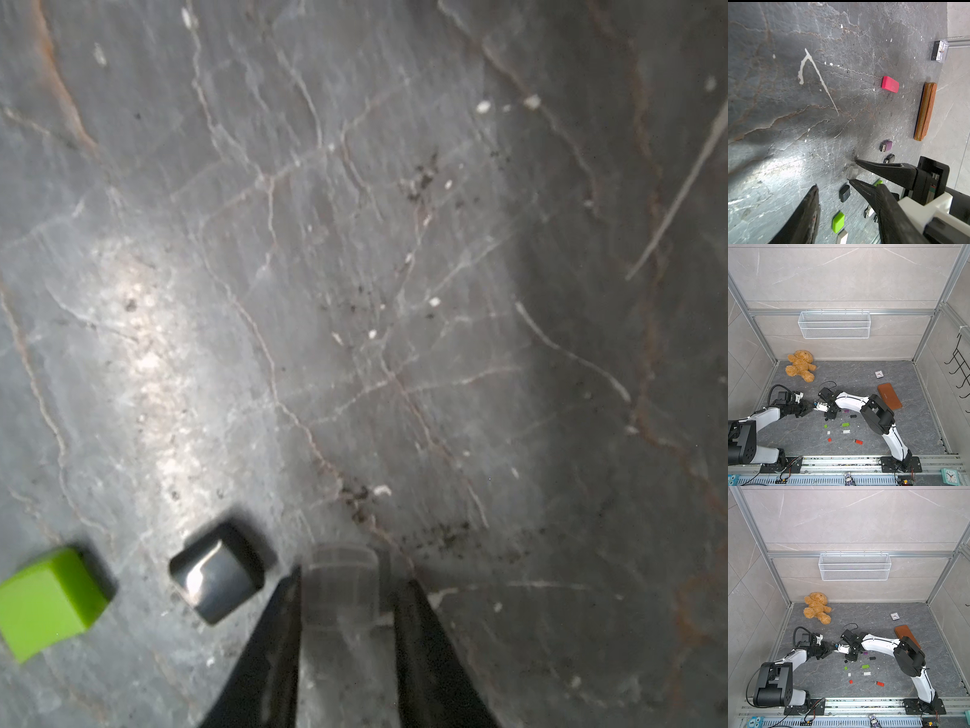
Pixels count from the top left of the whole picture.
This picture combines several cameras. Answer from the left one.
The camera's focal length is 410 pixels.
the black cap at pixel (218, 576) left-right offset: left by 3.1 cm
